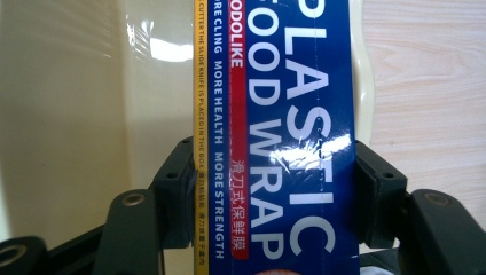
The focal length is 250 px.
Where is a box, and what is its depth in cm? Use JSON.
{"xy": [274, 123], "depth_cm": 8.3}
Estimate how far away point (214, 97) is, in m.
0.083
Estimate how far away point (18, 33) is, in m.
0.105
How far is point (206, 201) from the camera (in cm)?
8.1
